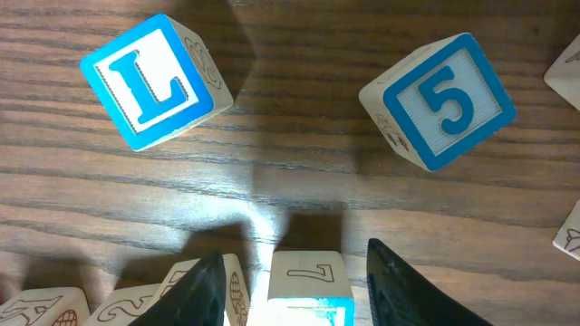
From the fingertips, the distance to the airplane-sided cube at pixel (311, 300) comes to 1.5 cm.
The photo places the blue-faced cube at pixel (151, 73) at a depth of 8.3 cm.
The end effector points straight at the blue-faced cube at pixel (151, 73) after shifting 3.8 cm to the left and 5.9 cm up.
